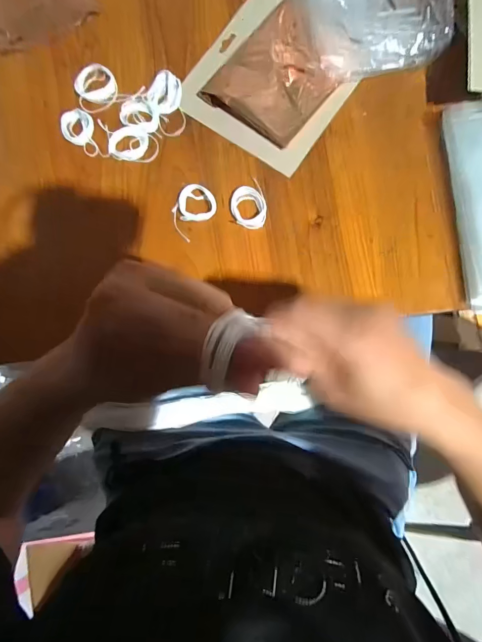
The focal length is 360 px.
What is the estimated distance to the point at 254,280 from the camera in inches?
14.61

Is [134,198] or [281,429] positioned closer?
[134,198]

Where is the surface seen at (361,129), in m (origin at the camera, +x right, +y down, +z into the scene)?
(0.129, -0.204, 0.381)

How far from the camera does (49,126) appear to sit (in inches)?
15.46

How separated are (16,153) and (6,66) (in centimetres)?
11.0

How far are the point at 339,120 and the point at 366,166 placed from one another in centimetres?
6.1

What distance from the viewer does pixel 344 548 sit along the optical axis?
0.28m

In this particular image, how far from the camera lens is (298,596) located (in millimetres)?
235

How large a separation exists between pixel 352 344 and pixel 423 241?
0.713 ft

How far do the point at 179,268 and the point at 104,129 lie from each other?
181 mm

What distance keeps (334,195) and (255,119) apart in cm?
11.7

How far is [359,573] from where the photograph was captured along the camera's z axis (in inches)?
9.95

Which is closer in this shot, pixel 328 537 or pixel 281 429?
pixel 328 537

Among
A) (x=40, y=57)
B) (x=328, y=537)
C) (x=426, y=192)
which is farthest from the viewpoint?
(x=40, y=57)

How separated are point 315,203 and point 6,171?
0.33m

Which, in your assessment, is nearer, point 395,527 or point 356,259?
point 356,259

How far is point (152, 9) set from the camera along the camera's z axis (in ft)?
1.35

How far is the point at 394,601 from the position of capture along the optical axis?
0.23 metres

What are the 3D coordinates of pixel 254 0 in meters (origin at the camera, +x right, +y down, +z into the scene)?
(0.016, -0.370, 0.412)

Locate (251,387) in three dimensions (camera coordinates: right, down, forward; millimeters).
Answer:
(4, 28, 150)

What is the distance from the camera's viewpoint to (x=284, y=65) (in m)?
0.39

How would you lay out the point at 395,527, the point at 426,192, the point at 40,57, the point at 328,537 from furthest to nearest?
the point at 395,527, the point at 40,57, the point at 426,192, the point at 328,537

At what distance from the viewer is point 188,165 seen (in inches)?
15.24
